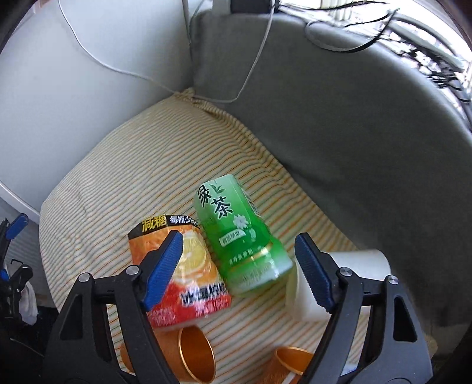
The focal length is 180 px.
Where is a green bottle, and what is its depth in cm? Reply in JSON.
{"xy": [253, 258], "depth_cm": 13.8}
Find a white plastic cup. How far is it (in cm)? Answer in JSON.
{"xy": [369, 264], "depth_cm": 12.2}
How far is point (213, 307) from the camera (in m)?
0.119
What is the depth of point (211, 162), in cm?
26.4
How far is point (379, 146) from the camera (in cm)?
13.8
